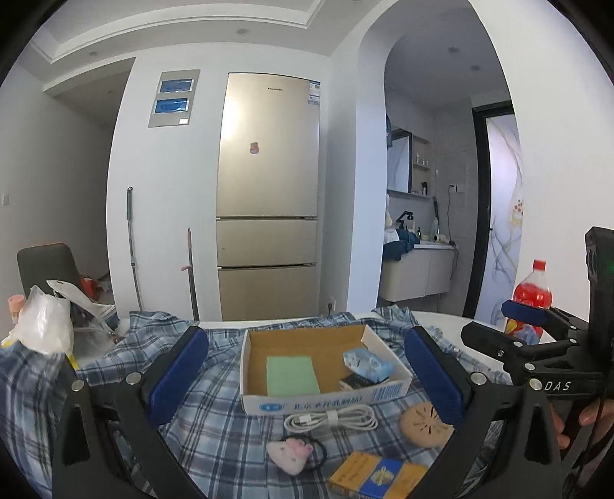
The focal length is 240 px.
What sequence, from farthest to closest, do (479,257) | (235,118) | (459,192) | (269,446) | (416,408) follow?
(459,192)
(479,257)
(235,118)
(416,408)
(269,446)

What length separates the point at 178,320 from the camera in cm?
45.7

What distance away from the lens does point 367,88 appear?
4.125ft

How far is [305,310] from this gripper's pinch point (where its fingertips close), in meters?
1.205

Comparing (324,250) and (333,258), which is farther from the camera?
(324,250)

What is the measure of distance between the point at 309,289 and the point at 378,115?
1217 millimetres

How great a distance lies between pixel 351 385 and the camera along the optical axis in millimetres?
301

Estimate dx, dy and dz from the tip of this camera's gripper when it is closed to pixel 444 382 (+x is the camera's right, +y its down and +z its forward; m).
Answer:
(0.052, 0.011, -0.062)

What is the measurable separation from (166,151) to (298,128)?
3.223 ft

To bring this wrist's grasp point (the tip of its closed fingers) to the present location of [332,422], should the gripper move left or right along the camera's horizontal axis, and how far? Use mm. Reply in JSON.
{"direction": "right", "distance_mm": 32}

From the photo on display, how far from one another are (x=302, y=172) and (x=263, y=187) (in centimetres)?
22.1

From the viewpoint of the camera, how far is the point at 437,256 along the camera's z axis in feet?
5.459

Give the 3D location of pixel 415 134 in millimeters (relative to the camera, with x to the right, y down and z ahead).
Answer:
(1072, -1232, 1921)

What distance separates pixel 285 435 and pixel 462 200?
7.531ft

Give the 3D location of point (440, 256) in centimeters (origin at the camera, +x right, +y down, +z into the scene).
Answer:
(107.3, -1.7, 167.8)

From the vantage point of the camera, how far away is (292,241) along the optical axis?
1231 mm

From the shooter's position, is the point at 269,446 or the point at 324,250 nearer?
the point at 269,446

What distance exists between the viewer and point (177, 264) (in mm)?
1515

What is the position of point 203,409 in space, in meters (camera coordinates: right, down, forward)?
(-0.141, 0.206, 0.251)

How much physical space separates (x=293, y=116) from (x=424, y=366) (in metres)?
1.304

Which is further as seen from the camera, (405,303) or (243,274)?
(405,303)

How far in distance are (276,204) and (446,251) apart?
4.631 feet

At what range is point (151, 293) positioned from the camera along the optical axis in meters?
1.479

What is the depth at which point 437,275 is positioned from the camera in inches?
67.43

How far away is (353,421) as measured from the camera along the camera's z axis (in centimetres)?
24.6

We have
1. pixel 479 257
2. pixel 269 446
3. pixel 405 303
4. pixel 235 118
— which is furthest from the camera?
pixel 405 303

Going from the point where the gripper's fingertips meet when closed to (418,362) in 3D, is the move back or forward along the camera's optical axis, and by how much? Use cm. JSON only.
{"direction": "back", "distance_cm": 4.0}
